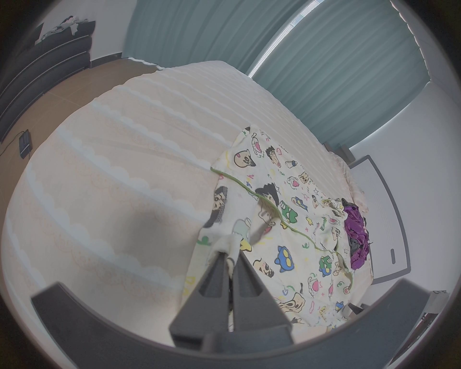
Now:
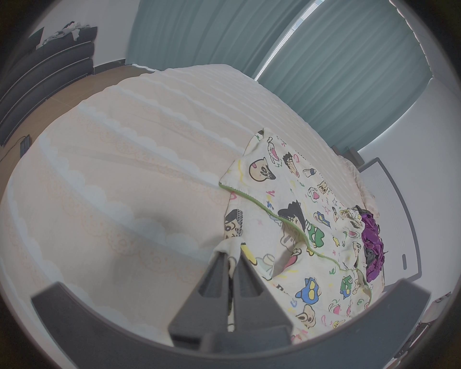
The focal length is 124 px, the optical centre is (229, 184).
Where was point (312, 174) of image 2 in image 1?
[293, 165]
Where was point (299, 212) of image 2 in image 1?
[273, 191]
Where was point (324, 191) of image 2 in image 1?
[305, 181]
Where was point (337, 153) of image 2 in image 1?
[329, 150]
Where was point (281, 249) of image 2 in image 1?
[259, 221]
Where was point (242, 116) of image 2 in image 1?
[232, 114]
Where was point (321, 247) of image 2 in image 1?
[295, 223]
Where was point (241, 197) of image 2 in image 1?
[227, 178]
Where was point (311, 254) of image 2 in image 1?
[284, 227]
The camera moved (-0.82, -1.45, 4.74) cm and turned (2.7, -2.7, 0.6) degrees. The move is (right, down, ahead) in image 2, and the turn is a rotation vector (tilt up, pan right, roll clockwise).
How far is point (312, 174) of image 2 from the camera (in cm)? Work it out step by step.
Same point in image 1: (293, 165)
Lens distortion: too large to triangulate
Depth by eye ≈ 28.0 cm
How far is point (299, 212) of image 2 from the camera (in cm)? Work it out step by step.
Same point in image 1: (273, 191)
Lens distortion: too large to triangulate
Depth by eye ≈ 14.6 cm
